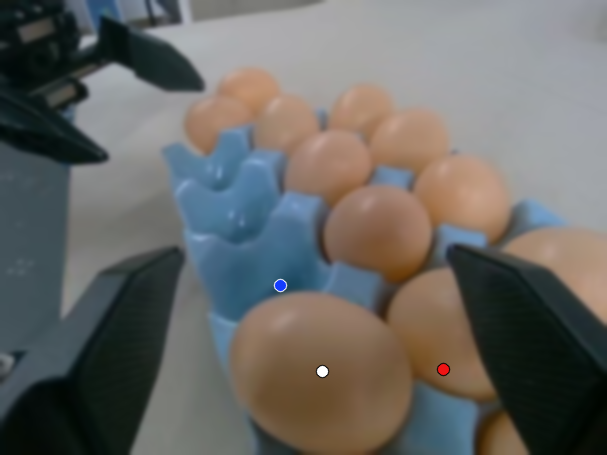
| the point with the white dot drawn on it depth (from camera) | 93 mm. |
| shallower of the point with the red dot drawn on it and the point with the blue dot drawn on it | The point with the red dot drawn on it. |
